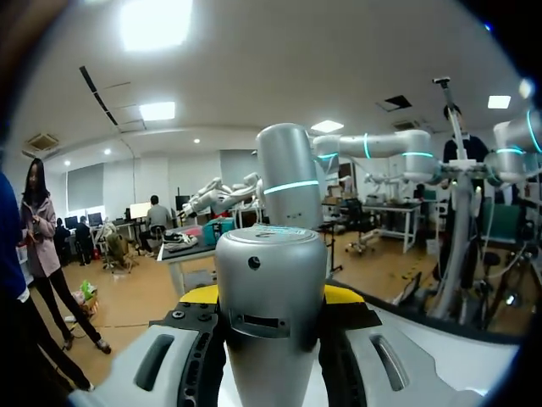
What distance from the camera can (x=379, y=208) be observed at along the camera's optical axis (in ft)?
9.180

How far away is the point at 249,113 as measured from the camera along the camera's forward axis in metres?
2.991

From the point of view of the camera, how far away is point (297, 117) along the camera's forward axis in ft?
10.867

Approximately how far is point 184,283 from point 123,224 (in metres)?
2.876

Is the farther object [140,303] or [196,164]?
[196,164]

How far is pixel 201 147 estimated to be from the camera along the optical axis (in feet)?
14.010

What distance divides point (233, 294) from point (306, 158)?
0.261 m

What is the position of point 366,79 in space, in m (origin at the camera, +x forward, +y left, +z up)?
(1.769, -1.272, 1.826)

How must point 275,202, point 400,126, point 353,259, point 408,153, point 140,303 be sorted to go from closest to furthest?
1. point 275,202
2. point 408,153
3. point 140,303
4. point 353,259
5. point 400,126

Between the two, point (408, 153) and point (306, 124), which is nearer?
point (408, 153)

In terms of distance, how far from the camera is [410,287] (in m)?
0.894

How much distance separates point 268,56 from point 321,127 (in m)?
2.680

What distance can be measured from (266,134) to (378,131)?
191.76 inches

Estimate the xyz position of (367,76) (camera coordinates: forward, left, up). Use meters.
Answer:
(1.701, -1.268, 1.822)

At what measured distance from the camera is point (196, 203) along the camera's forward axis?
4.401ft

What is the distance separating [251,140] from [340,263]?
11.463 ft

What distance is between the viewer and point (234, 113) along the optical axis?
9.551ft

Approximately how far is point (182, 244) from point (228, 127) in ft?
9.932

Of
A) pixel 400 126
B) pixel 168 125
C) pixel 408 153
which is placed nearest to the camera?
pixel 408 153

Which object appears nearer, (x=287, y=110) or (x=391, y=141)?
(x=391, y=141)

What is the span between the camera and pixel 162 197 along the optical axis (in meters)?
3.821

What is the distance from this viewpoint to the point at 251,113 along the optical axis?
3019 millimetres

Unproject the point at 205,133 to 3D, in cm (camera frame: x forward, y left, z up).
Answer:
(340.9, 150.7, 164.3)
